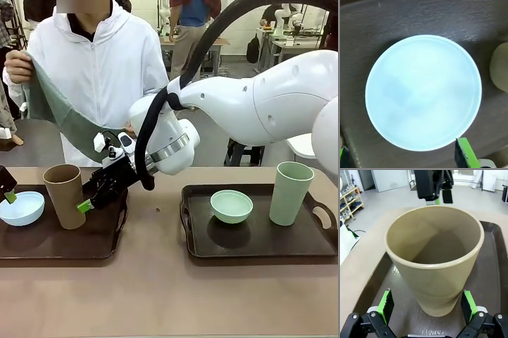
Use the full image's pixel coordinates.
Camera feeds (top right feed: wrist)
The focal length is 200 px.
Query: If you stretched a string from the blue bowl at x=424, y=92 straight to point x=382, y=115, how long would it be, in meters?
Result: About 0.054 meters apart.
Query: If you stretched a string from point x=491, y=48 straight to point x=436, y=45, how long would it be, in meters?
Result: About 0.094 meters apart.
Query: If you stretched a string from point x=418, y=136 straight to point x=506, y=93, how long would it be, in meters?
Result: About 0.157 meters apart.
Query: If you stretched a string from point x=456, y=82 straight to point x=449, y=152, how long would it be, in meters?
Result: About 0.112 meters apart.
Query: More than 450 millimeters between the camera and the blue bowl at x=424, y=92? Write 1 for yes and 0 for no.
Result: 0
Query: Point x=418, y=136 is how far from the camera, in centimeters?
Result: About 21.8 centimeters from the camera.
